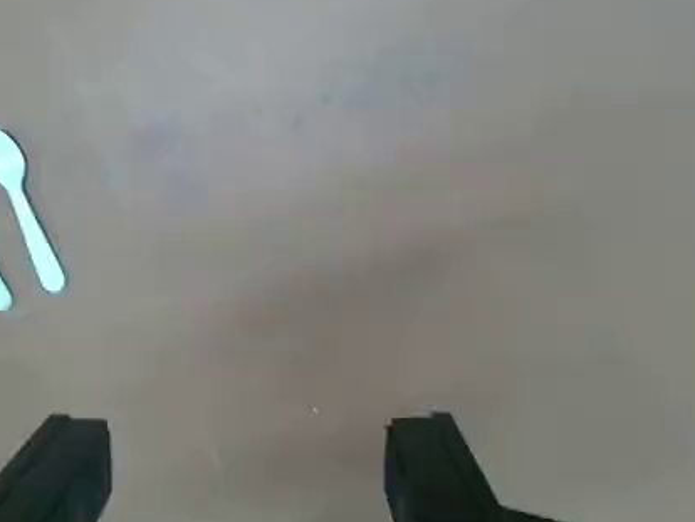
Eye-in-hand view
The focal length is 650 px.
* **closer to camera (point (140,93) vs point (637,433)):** point (140,93)
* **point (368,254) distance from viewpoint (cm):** 60
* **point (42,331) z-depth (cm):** 60
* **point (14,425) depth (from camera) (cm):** 62
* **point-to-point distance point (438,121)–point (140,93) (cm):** 27
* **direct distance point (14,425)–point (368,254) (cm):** 38
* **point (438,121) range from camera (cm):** 58
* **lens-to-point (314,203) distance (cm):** 59
